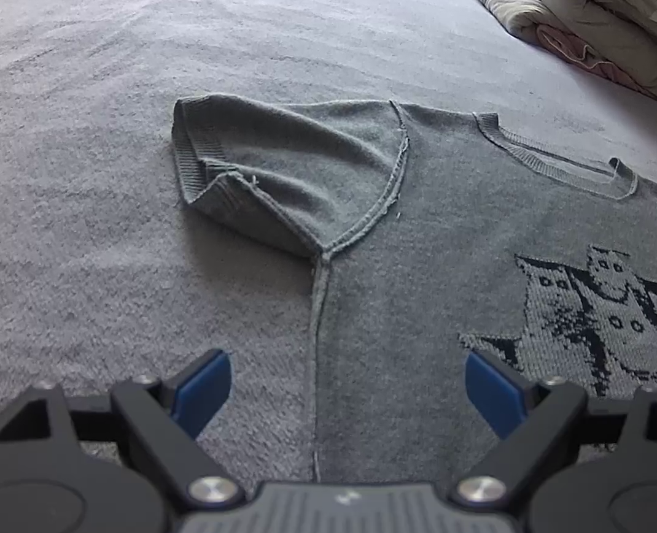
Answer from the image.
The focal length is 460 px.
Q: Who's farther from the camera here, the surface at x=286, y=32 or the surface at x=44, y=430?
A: Probably the surface at x=286, y=32.
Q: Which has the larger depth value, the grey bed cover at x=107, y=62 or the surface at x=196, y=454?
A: The grey bed cover at x=107, y=62.
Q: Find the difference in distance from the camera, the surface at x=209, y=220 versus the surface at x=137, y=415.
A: About 6.4 in.
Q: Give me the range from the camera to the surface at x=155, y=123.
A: It's about 11.4 in away.
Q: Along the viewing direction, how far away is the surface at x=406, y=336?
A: Roughly 8.5 in.
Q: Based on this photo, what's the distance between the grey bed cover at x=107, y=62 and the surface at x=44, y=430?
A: ~14.4 in
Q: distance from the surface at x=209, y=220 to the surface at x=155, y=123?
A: approx 4.1 in
